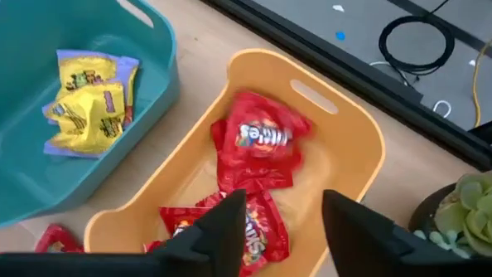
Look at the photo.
From the camera's view, the space between the small green plant at 483,211 and the red packet at 261,139 lies on which side of the small green plant at 483,211, right or left?
=> left
When the red packet at 261,139 is pulled away from the small green plant at 483,211, which side of the red packet at 261,139 goes first, left or right?
=> left
